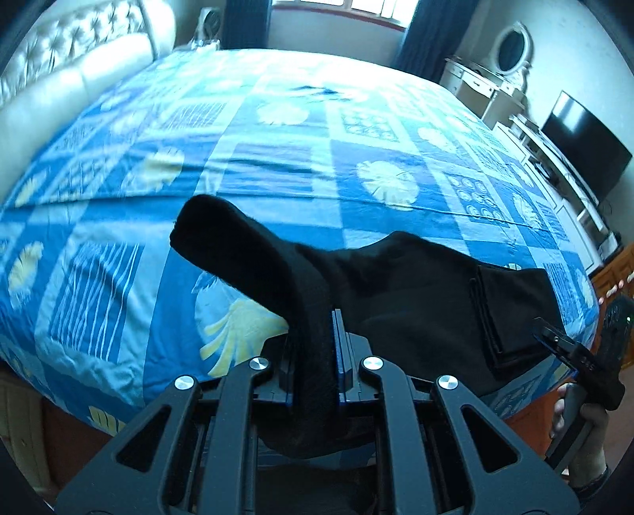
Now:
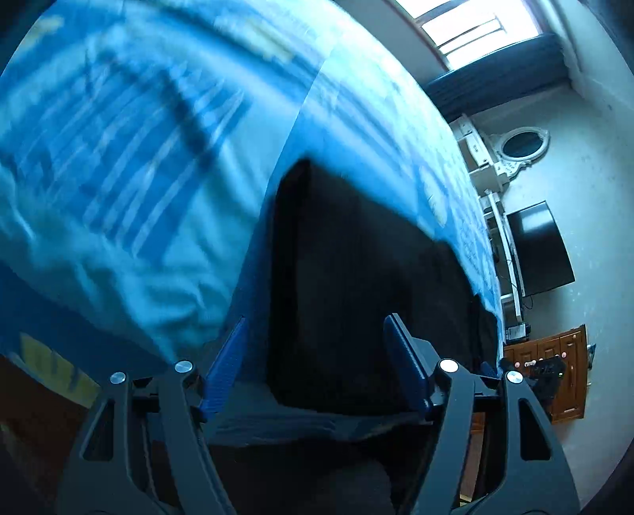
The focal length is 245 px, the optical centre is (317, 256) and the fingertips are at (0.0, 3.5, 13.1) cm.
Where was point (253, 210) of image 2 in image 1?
[147, 323]
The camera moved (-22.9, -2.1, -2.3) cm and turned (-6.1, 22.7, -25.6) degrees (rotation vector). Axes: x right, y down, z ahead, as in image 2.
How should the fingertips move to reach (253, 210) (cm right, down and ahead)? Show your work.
Same point in image 1: (147, 323)
Lens distortion: too large to triangulate
Depth by eye ≈ 15.3 cm
Right of the camera ≈ -4.2 cm
Down from the camera ≈ -3.0 cm
Offset = (right, down, depth) - fingertips = (-4.2, -3.0, 15.3) - (0.0, 3.5, 13.1) = (-4.2, -6.5, 2.2) cm
Between the fingers? no
